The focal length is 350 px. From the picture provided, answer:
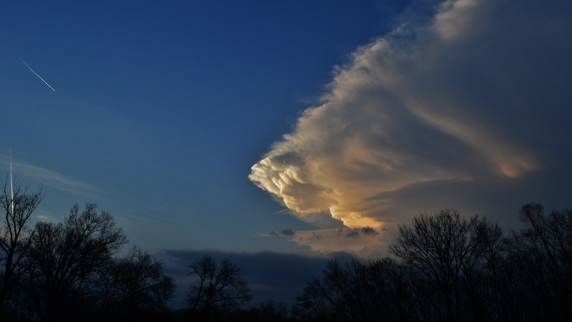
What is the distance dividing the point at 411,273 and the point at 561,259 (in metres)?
15.6

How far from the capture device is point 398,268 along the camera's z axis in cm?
4416

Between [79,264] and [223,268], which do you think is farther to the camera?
[223,268]

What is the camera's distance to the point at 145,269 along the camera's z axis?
173 ft

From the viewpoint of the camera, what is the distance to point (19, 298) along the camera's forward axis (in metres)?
40.4

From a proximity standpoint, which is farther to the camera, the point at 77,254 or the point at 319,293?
the point at 319,293

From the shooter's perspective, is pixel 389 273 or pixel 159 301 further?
pixel 159 301

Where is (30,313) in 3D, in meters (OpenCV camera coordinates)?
(-25.02, 14.88, 34.66)

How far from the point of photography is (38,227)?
38.8 metres

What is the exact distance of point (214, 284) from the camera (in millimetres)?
62844

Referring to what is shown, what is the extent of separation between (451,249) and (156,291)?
38062mm

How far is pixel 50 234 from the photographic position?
38.3 meters

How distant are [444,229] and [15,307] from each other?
49.4 metres

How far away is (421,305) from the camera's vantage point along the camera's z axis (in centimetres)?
4256

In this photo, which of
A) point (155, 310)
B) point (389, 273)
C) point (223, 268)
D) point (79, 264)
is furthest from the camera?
point (223, 268)

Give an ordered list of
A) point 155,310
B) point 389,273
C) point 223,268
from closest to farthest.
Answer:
point 389,273, point 155,310, point 223,268

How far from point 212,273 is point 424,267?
40.9 meters

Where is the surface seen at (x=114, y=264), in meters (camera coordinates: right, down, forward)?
(-23.51, 14.20, 48.38)

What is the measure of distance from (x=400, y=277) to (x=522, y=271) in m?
13.0

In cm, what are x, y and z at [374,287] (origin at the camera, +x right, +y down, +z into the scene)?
(1188, 1704, 4756)

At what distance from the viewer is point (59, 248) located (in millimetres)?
36781

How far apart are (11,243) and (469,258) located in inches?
1503

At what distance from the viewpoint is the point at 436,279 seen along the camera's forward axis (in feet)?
114
